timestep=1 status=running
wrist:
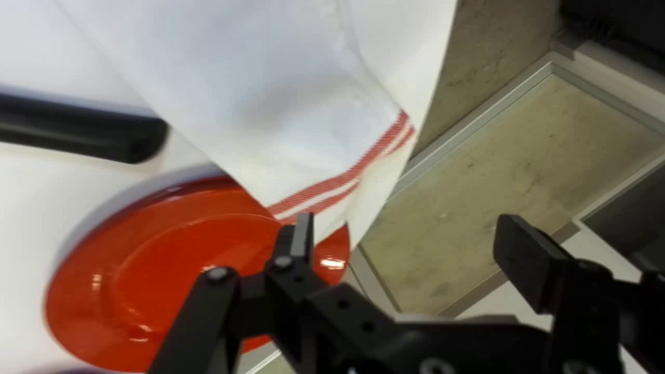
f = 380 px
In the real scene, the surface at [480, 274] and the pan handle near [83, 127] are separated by 287 cm, point to point.
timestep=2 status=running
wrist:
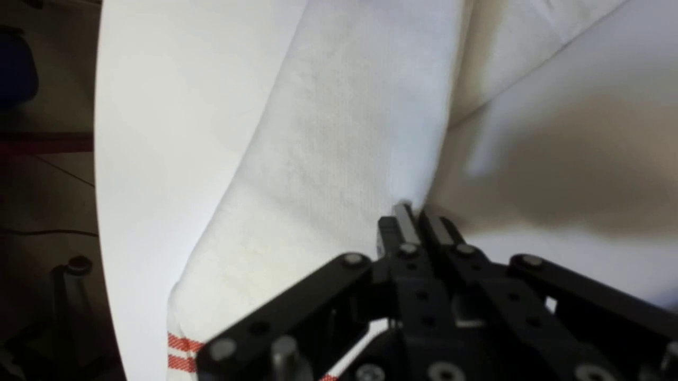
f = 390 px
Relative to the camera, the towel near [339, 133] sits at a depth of 17 cm.
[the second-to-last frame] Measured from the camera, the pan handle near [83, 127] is 20 cm away.
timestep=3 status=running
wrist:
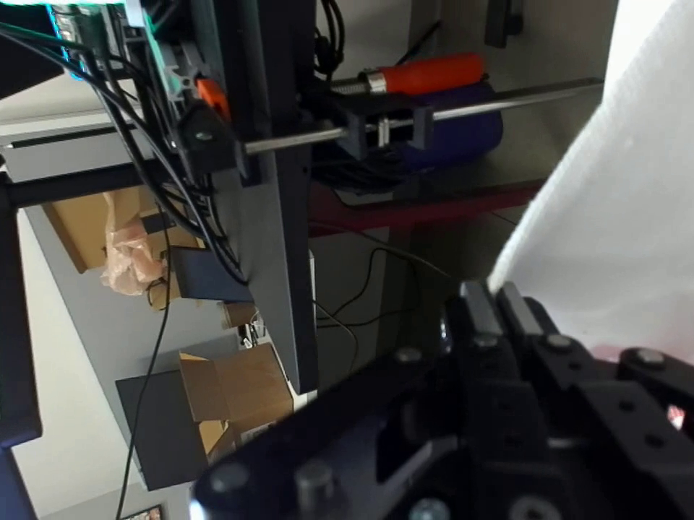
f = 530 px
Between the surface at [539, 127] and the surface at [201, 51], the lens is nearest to the surface at [201, 51].
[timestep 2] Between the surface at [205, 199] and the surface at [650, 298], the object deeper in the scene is the surface at [205, 199].
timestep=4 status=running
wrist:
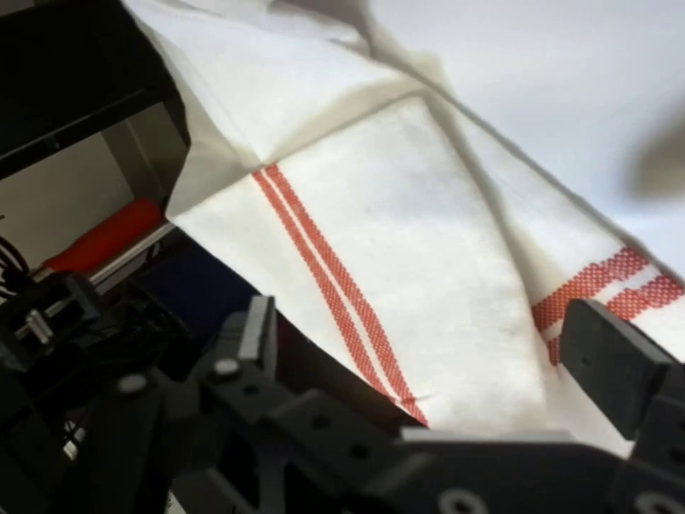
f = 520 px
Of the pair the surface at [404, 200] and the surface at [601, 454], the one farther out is the surface at [404, 200].
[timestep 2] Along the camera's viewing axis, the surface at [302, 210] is 18 cm out.
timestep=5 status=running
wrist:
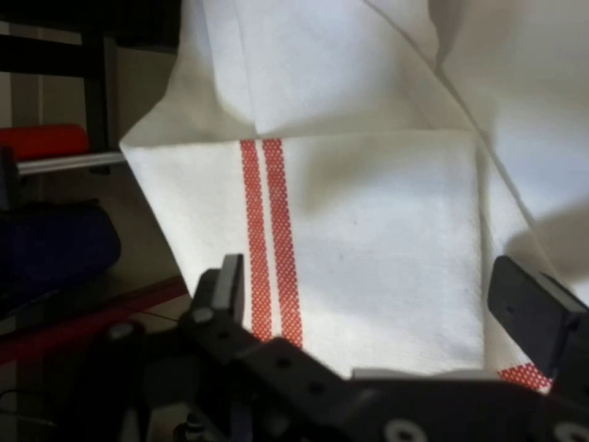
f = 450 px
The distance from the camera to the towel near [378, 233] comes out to 18 cm.
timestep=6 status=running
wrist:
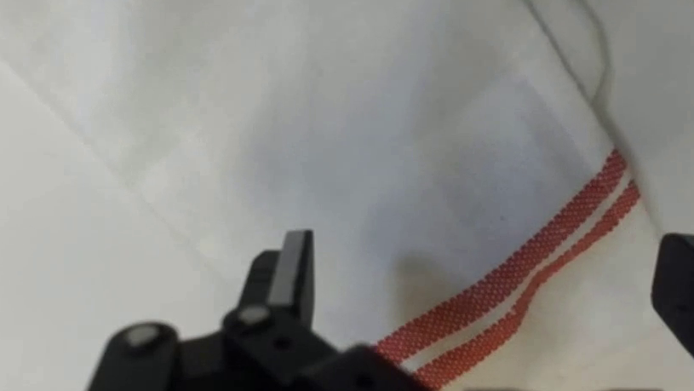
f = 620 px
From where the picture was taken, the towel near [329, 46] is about 18 cm away.
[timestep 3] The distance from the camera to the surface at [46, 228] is 136 cm.
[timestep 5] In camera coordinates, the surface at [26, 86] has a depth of 162 cm.
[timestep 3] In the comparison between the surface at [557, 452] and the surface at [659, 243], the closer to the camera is the surface at [557, 452].
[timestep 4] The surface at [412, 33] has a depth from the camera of 17 cm.
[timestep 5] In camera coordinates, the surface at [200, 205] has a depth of 20 cm.
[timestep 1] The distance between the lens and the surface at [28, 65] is 19 cm.
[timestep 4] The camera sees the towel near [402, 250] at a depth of 22 cm.
